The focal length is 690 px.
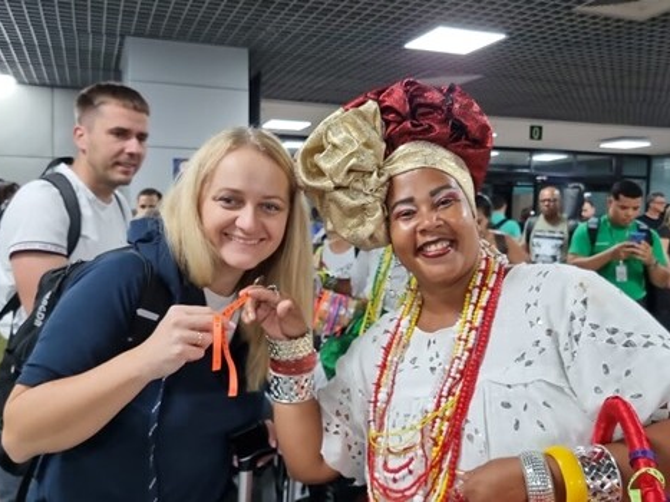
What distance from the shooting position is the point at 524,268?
134 cm

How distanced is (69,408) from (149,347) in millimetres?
173

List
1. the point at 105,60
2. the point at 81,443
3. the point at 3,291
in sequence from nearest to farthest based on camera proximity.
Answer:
the point at 81,443 < the point at 3,291 < the point at 105,60

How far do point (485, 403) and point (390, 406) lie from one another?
20cm

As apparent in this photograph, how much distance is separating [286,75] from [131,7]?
2883 mm

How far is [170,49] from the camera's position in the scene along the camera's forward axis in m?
6.02

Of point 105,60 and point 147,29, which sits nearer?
point 147,29

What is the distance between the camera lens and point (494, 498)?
107cm

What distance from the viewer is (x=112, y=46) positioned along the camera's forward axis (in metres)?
6.29

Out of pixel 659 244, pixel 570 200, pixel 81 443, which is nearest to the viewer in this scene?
pixel 81 443

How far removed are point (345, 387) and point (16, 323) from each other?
1258 mm

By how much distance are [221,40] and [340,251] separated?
2734 mm

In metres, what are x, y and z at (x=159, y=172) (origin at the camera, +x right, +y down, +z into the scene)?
(-1.56, -0.70, 6.13)

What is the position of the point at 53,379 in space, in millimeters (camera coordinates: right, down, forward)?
(-503, 230, 1230)

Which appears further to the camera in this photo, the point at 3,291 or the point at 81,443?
the point at 3,291

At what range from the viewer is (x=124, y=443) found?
1.32 m

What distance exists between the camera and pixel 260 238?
1410mm

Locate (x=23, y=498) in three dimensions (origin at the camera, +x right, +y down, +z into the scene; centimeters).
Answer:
(-66, 52, 145)

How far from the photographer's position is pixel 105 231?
2329 millimetres

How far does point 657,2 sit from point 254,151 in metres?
4.38

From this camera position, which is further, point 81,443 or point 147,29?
point 147,29

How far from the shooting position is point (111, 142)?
2.38 meters

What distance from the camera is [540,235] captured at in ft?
19.4
